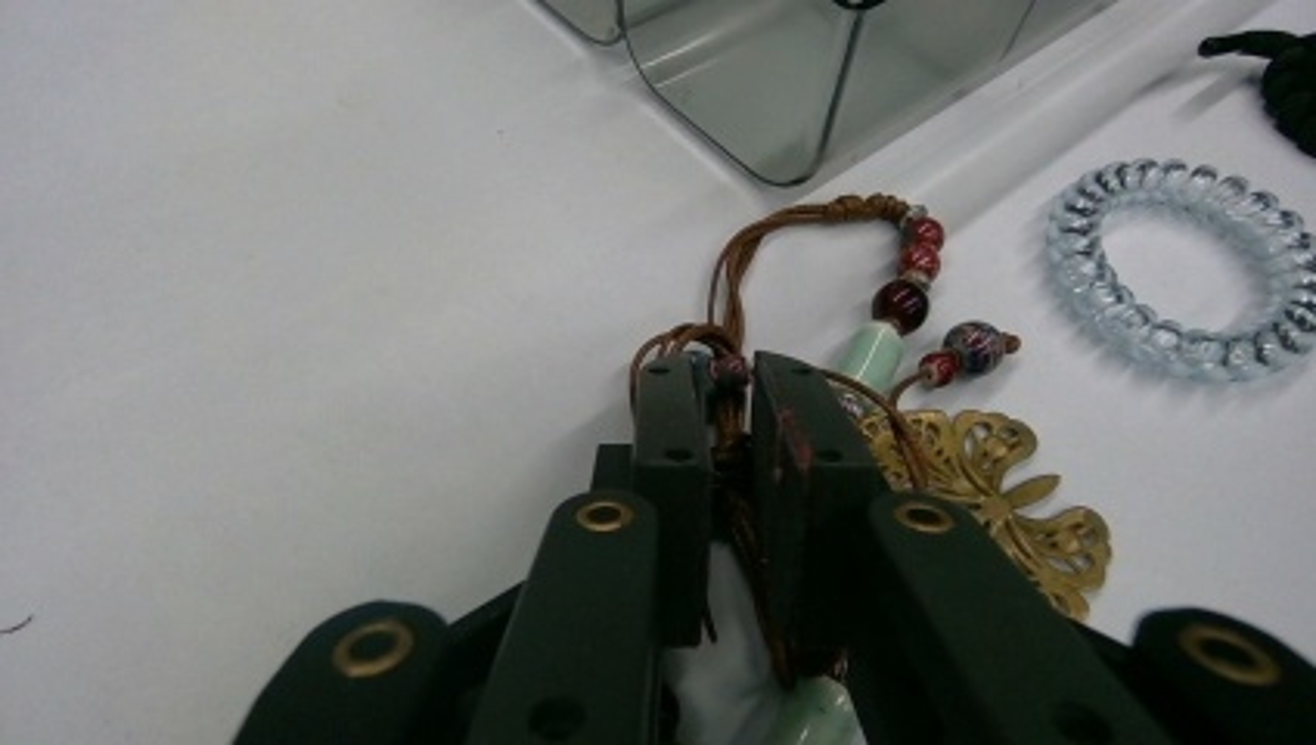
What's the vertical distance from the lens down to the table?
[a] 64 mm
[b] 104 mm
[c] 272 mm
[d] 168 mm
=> [b]
